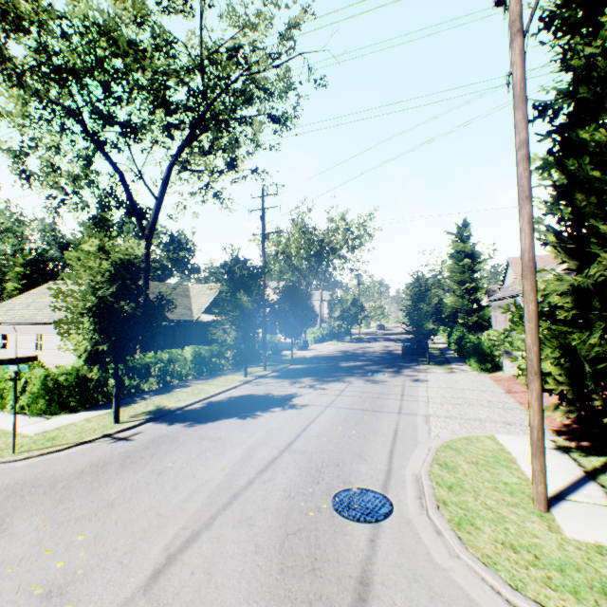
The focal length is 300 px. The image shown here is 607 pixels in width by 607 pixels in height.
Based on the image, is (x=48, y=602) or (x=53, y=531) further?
(x=53, y=531)

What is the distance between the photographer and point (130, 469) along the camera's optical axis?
7.08 metres

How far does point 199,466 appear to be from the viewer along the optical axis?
7230 mm

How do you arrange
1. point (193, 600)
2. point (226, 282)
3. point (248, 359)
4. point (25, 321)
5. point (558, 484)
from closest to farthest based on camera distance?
point (193, 600) → point (558, 484) → point (226, 282) → point (248, 359) → point (25, 321)

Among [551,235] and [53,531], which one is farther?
[551,235]

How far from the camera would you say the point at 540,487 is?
5.24 metres

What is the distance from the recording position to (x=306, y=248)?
38094 millimetres

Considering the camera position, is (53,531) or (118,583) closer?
(118,583)

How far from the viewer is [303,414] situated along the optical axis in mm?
10906

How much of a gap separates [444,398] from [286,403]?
6.52 metres

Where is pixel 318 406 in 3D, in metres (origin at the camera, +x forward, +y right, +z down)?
(11.92, 0.58, 4.04)

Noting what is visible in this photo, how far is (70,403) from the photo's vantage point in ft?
37.1

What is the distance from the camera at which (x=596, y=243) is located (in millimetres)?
6750

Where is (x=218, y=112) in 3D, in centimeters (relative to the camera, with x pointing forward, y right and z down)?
(1709, -478, -1076)

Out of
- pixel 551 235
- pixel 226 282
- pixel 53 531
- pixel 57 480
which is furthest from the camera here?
pixel 226 282

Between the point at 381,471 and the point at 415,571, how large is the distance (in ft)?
9.02

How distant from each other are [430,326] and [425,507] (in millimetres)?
16706

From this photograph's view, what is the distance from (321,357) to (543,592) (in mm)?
22949

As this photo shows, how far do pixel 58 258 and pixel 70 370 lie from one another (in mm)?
78663

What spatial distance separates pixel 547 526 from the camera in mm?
4855

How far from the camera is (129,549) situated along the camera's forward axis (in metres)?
4.62

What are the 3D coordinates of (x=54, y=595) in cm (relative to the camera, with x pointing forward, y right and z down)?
(388, -318, 373)

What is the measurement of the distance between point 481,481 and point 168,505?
621 cm
